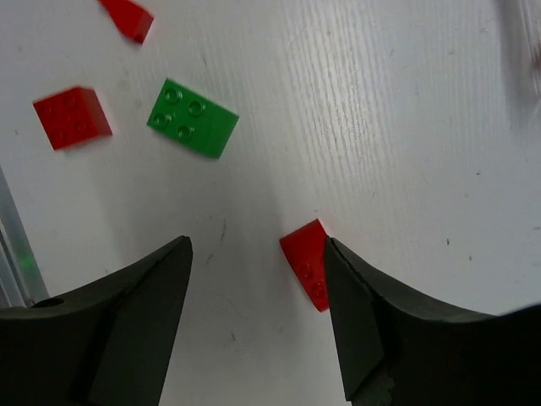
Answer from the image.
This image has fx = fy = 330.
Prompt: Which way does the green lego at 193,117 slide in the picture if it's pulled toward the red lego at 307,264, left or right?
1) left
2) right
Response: 2) right

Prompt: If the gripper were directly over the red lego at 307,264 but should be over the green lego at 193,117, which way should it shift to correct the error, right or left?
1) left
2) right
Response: 1) left

